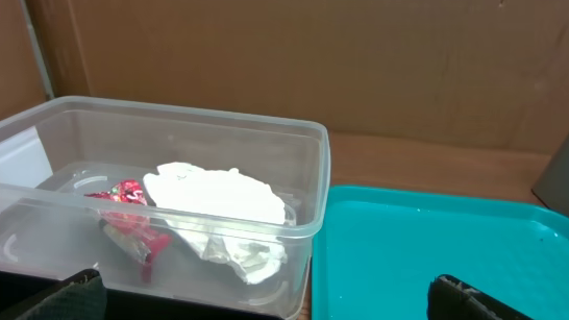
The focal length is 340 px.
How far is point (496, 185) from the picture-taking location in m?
0.493

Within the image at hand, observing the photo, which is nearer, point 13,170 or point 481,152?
point 13,170

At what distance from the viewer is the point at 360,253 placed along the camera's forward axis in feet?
1.124

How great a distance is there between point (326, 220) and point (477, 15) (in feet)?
1.261

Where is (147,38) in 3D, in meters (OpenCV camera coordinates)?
(-0.242, -0.214, 0.588)

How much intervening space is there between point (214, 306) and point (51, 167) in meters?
0.294

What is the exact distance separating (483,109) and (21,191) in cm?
62.6

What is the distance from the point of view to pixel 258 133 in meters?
0.376

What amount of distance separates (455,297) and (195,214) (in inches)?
6.55

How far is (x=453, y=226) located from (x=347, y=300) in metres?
0.179

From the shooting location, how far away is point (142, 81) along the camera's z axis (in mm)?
628

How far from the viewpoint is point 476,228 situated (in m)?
0.393

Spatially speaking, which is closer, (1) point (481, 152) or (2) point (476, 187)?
(2) point (476, 187)

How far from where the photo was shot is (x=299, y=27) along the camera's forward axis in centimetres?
54.6

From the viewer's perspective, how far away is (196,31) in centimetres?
57.2

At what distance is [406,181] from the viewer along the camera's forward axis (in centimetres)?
48.2

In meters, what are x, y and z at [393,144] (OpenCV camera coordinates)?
(0.185, -0.026, 0.587)

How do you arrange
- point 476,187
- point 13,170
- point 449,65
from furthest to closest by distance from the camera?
point 449,65, point 476,187, point 13,170

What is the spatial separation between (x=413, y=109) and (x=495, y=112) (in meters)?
0.129

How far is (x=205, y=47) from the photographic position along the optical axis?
58.2cm

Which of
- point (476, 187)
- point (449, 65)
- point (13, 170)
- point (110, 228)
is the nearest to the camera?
point (110, 228)

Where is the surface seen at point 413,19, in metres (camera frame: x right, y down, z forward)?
(0.193, -0.211, 0.520)

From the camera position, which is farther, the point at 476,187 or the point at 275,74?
the point at 275,74
